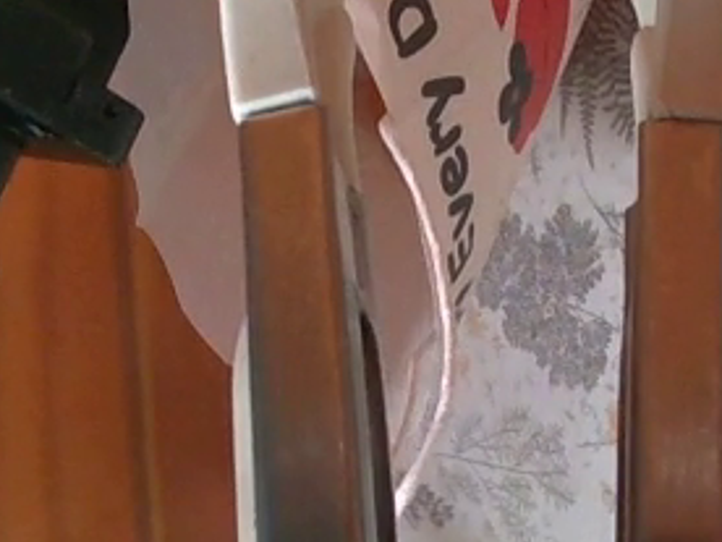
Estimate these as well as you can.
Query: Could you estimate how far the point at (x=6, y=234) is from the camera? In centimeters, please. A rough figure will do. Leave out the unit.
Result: 72
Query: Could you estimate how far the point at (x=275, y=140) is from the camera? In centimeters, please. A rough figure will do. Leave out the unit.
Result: 8
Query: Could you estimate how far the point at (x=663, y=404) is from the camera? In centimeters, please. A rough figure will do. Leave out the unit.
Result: 8
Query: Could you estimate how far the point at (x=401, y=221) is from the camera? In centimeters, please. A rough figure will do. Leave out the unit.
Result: 27
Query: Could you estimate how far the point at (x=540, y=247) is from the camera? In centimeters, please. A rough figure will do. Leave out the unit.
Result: 51
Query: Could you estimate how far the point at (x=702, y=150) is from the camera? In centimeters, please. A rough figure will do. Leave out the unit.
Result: 8
